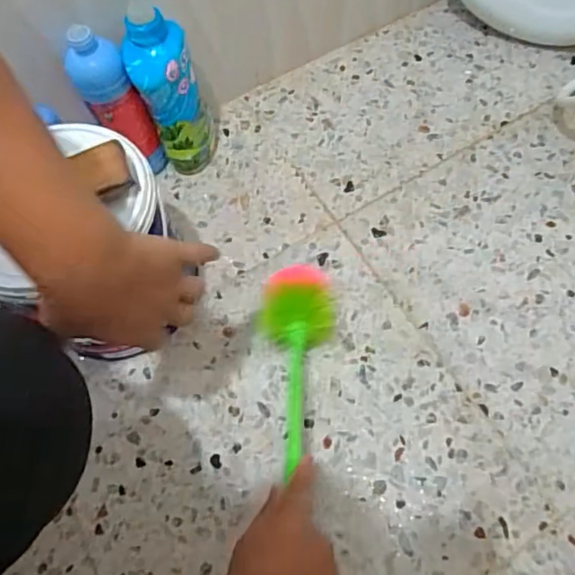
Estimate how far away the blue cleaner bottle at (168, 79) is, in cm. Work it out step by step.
Endpoints: (139, 3), (194, 173)
True size ≈ 21.6 cm
Apparent size = sqrt((194 - 139)^2 + (173 - 3)^2) = 179 px
Focal length ≈ 550 px
Depth = focal length * true size / apparent size = 550 * 21.6 / 179 = 66.4 cm
